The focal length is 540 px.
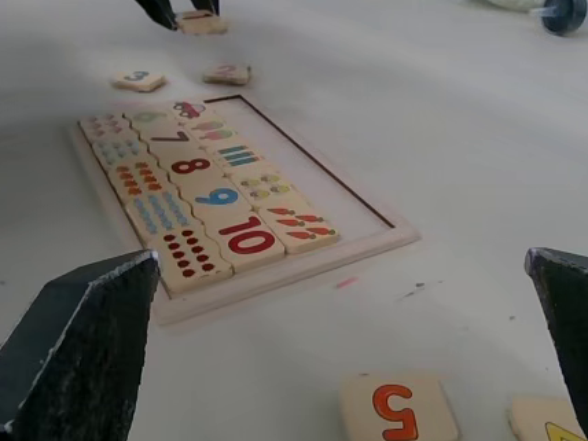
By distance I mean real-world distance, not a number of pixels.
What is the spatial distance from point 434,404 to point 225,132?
0.216 metres

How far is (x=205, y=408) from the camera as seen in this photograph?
0.573ft

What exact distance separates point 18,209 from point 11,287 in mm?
62

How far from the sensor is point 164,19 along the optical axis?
33.3cm

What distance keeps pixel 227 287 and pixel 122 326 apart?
138 millimetres

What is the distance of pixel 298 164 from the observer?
30.9cm

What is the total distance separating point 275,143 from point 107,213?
11.3 centimetres

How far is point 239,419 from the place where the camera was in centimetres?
17.2

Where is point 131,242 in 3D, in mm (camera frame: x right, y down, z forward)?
(-74, 10, 243)

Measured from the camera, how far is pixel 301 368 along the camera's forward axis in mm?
190

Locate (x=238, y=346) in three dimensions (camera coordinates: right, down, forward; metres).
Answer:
(-0.021, 0.047, 0.197)

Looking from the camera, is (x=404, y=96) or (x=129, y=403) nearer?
(x=129, y=403)

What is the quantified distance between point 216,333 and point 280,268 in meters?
0.044

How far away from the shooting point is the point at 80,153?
0.311 metres

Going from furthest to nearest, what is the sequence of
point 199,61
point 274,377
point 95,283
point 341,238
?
1. point 199,61
2. point 341,238
3. point 274,377
4. point 95,283

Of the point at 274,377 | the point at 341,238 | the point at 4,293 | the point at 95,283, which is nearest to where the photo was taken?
the point at 95,283

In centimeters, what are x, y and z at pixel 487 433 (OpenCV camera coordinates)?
(6.2, 6.9, 17.0)

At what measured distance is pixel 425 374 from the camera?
18.8 centimetres

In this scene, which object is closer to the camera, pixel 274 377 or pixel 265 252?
pixel 274 377

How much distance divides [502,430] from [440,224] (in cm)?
11.6

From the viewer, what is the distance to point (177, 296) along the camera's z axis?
216 mm

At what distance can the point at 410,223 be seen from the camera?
10.47 inches
